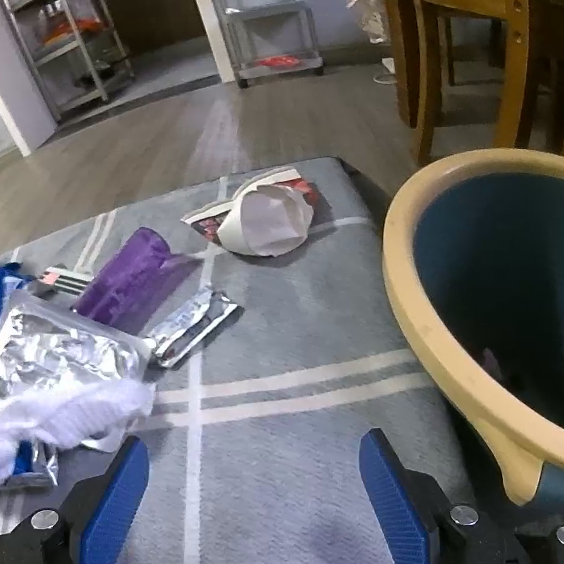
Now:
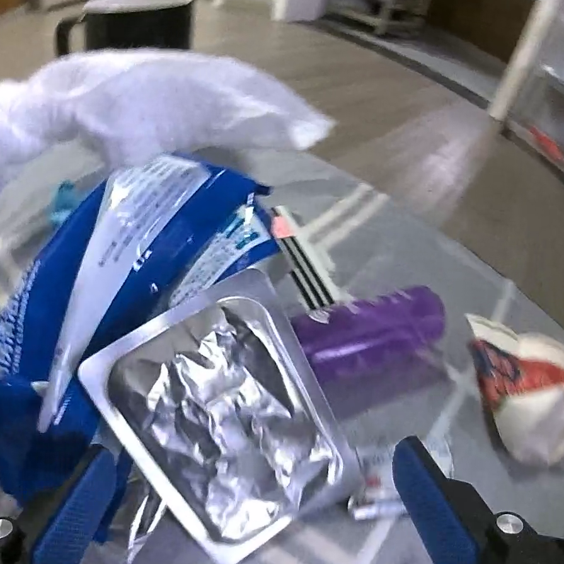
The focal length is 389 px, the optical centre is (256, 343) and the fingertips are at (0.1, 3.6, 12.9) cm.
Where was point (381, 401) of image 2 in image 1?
[159, 305]
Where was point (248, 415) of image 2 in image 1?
[53, 356]
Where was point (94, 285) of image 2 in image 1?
out of view
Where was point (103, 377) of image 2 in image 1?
out of view
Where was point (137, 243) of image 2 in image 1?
out of view
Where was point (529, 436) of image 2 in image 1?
[251, 237]
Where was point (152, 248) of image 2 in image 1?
out of view
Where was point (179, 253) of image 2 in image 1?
out of view
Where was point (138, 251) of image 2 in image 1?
out of view
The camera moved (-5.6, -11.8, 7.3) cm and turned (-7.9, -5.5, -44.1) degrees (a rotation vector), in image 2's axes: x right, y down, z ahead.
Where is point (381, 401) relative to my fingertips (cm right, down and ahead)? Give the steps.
Match in image 1: (159, 305)
Lens distortion: small
Corrected for the turn = (159, 305) rotated by (7.9, 5.5, 44.1) degrees = (266, 211)
Shift in y = 211 - 401 = -190 px
Pixels from centre = 211 - 343 = -132 px
Depth = (focal length * move down - pixels from centre * move ahead) / shift = (389 * (-11.8) - (-132) * 7.3) / (-190) = (-4590.2 - (-963.6)) / (-190) = -3626.6 / (-190) = 19.1 cm
Right of the camera ≈ 6.4 cm
Down from the camera ≈ 3.0 cm
From the fingertips = (right, down, depth) - fingertips = (6.4, 3.0, 19.1) - (0.1, 3.6, 12.9) = (6.3, -0.6, 6.2) cm
Would closing now pinch that exact spot? no
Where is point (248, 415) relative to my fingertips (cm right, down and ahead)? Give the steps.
Match in image 1: (53, 356)
Lens distortion: too large to triangulate
Depth ≈ 12.9 cm
Right of the camera = (x - centre x) * depth / focal length = (248 - 256) * 12.9 / 389 = -0.3 cm
Down from the camera = (y - centre y) * depth / focal length = (415 - 343) * 12.9 / 389 = 2.4 cm
From the fingertips = (right, down, depth) - fingertips = (-0.3, 2.4, 12.9) - (0.1, 3.6, 12.9) = (-0.4, -1.2, 0.0) cm
Would closing now pinch that exact spot? maybe
